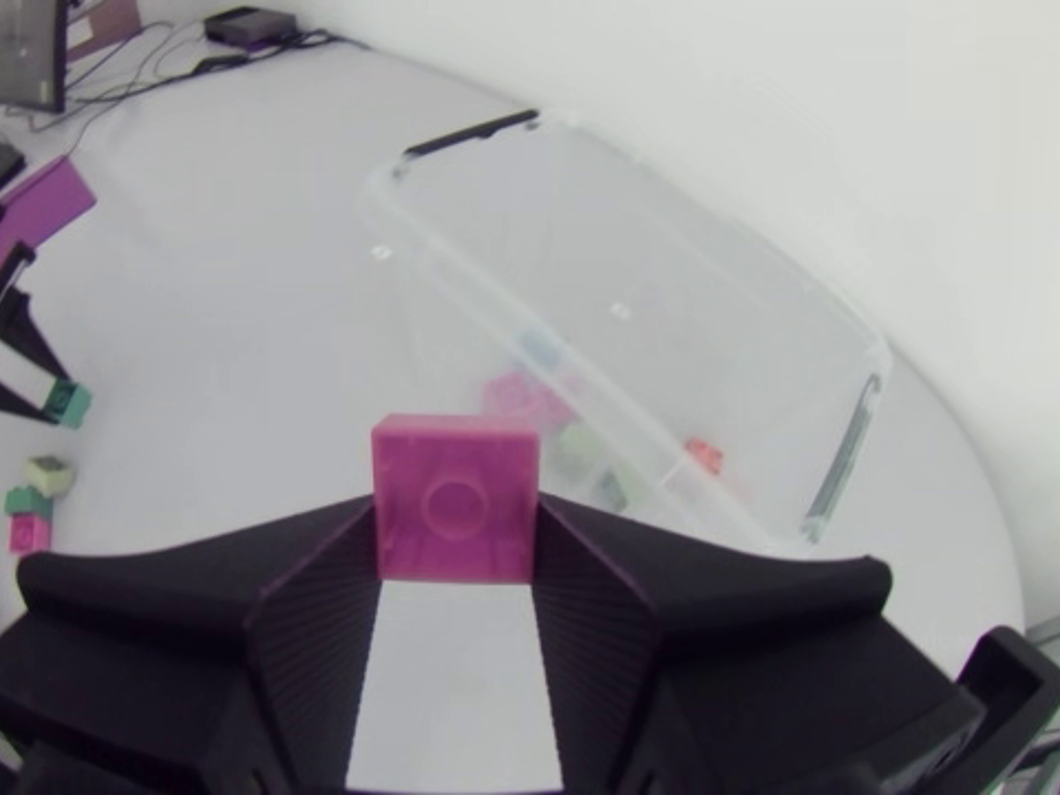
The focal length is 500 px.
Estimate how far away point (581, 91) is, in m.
0.61
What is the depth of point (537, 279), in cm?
43.6
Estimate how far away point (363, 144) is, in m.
0.58
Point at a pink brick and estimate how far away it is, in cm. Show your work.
Position in the image: (453, 462)
Edge pixels: (376, 499), (537, 499)
Apparent size = 537 - 376 = 161 px
Actual size ≈ 3.1 cm
Distance from the camera = focal length · actual size / apparent size = 500 · 3.1 / 161 = 9.6 cm
